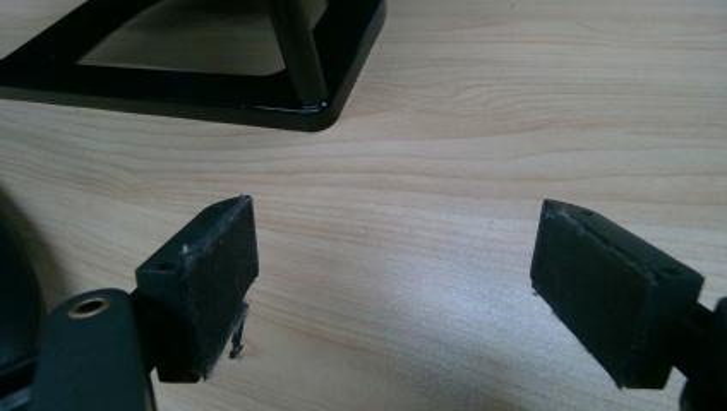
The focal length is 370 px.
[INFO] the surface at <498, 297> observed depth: 133 mm
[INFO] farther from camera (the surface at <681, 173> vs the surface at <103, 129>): The surface at <103, 129>
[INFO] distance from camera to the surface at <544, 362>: 119 mm
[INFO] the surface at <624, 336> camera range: 68 mm
